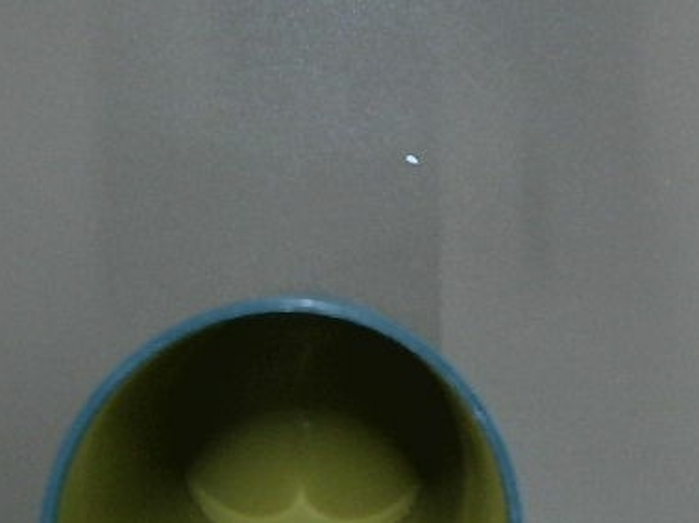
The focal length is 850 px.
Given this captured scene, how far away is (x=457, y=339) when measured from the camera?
0.833ft

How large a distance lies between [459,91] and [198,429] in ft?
0.405

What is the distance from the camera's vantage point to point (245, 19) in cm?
25.2

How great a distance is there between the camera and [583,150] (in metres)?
0.253

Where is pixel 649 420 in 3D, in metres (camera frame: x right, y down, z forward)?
(0.088, 0.046, 0.255)

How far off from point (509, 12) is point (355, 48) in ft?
0.156

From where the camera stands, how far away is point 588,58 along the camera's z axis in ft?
0.831

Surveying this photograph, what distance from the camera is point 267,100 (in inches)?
9.96

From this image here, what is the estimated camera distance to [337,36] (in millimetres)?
253

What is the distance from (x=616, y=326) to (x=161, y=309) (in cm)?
13.4

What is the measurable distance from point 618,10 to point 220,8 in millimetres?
120

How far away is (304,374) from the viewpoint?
0.244 metres

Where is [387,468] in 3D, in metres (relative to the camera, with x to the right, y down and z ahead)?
(0.010, 0.057, 0.242)

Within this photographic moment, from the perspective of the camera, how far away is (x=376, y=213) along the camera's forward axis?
0.253 metres

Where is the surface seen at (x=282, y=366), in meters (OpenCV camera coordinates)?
(-0.019, 0.030, 0.243)

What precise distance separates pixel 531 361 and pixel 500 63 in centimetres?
8.9

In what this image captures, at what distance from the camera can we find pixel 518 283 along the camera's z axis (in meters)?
0.254

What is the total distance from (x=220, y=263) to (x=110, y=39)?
0.075 m
